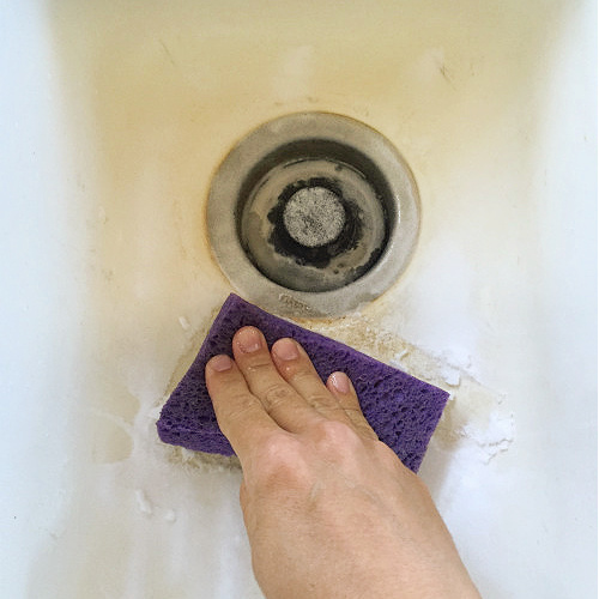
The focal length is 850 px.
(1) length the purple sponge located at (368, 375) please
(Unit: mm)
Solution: 130 millimetres
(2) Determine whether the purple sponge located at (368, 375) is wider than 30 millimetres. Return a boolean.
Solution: true
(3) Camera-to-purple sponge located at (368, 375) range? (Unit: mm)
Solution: 426 millimetres
